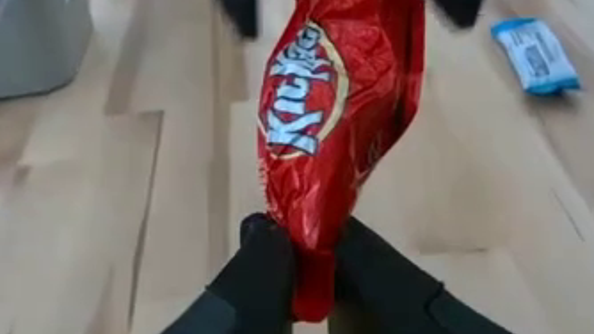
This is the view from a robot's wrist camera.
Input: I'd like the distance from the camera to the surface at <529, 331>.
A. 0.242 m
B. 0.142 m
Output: A.
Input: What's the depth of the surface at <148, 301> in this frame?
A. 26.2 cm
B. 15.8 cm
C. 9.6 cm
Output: A.
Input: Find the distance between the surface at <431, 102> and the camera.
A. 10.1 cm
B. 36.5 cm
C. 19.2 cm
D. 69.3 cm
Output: B.
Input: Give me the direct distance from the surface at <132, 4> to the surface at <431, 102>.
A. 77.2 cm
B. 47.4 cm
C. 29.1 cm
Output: C.
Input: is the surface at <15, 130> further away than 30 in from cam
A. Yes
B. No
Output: B.
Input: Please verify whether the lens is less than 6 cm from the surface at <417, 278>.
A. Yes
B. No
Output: B.
